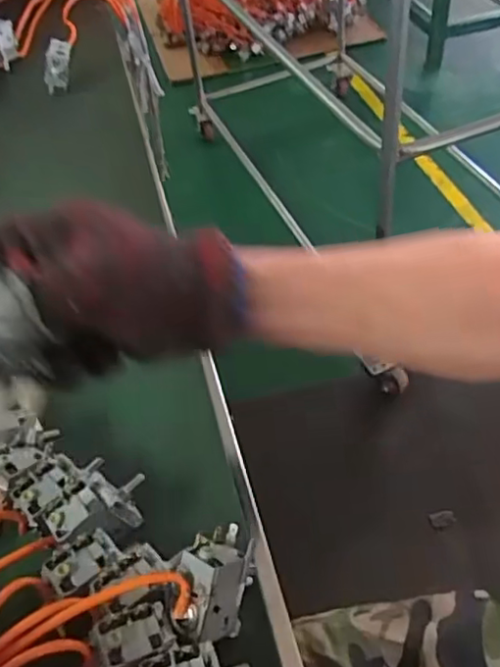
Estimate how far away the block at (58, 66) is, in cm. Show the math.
Edge pixels: (58, 38), (53, 94)
Actual span ≈ 6.6 cm
Span in pixels = √((58 - 53)² + (94 - 38)²) = 56 px
Focal length ≈ 620 px
Distance from the camera = focal length · actual span / span in pixels = 620 · 6.6 / 56 = 73.1 cm
